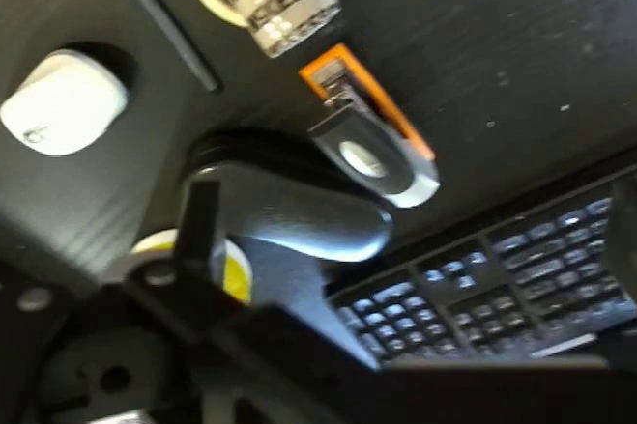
If a grasp were aimed at the exact centre of this view, on which side of the gripper would the white mouse @ 71,98 be, right or left? -> Left
If the camera rolled a full turn around its lens axis, which side of the image would the white mouse @ 71,98 be on, left or right? -> Left
